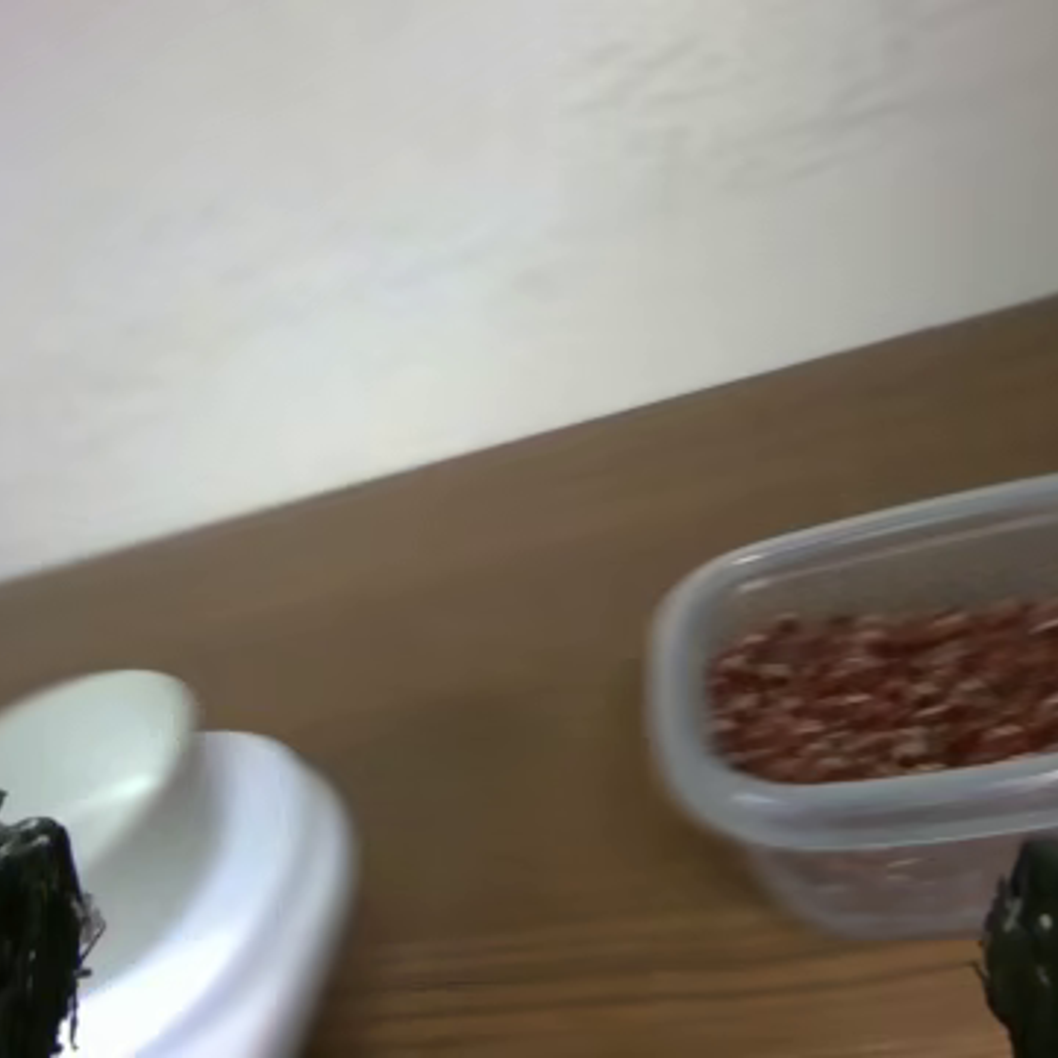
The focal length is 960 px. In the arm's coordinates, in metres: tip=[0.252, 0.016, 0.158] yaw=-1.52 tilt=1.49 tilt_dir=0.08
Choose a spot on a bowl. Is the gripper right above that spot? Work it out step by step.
Bowl: pixel (883, 853)
Spot straight below the gripper: below the image
Offset right in the image ~ 0.041 m
Offset up in the image ~ 0.088 m
Image right, in the arm's axes = (cos(yaw), sin(yaw)) = (cos(-1.52), sin(-1.52)) = (0.051, -0.999)
Image up, in the arm's axes = (-sin(yaw), cos(yaw)) = (0.999, 0.051)
Move = offset right * image right + offset up * image up = 0.041 * (0.051, -0.999) + 0.088 * (0.999, 0.051) = (0.090, -0.036) m
New position = tip + move = (0.252, 0.016) + (0.090, -0.036) = (0.342, -0.020) m
Distance to move = sqrt(0.090**2 + (-0.036)**2) = 0.097 m
Lined up (within 0.02 m)? 0.097 >= 0.02, so no
